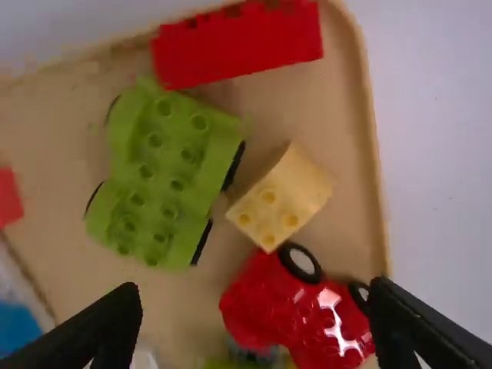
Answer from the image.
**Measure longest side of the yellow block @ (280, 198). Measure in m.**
about 0.049 m

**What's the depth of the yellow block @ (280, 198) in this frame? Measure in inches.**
about 5.6 in

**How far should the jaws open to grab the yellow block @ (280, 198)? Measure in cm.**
about 3.2 cm

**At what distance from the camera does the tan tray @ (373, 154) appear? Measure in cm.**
about 15.0 cm

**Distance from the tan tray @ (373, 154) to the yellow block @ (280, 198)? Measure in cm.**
about 5.3 cm

